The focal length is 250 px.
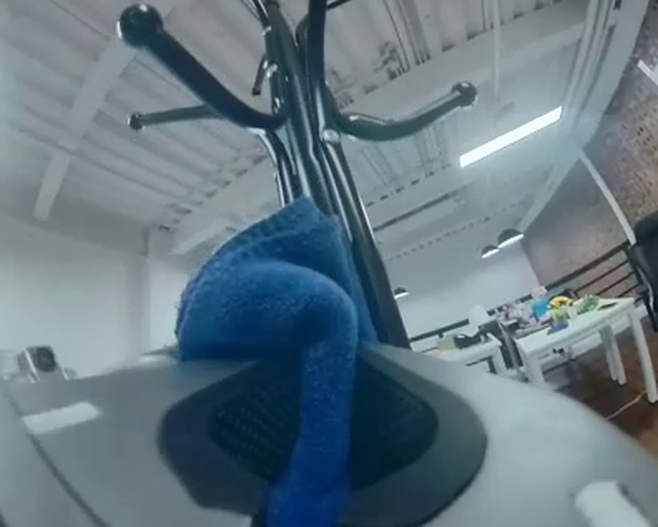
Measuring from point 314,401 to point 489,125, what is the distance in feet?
11.511

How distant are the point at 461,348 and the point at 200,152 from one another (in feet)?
10.678

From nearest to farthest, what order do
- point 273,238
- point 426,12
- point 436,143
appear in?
point 273,238
point 426,12
point 436,143

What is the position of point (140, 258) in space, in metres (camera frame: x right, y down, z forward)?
(-2.357, 0.018, 2.741)

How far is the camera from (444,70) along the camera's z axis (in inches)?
58.08

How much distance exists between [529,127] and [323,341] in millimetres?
2754

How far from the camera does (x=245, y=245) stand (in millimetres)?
93

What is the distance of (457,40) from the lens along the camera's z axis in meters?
1.385

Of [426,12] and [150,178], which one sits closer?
[426,12]

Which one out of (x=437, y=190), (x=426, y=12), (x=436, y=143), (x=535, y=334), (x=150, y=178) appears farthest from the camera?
(x=437, y=190)

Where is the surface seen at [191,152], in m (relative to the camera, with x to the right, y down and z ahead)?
(-1.265, -0.976, 1.967)

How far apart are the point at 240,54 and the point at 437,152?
8.264 ft

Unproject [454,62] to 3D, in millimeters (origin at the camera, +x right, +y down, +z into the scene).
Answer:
(996, -1519, 1434)

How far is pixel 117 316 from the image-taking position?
2.339 meters

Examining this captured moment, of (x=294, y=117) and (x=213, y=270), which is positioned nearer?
(x=213, y=270)

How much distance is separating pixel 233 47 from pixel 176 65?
5.848 ft

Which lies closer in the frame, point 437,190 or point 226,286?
point 226,286

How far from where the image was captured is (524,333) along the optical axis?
1953mm

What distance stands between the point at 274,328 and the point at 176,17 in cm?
185.5

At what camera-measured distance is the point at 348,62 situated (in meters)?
1.485

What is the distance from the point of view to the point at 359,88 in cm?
174.2

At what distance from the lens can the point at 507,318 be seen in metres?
2.449

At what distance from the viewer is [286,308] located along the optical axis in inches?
3.24
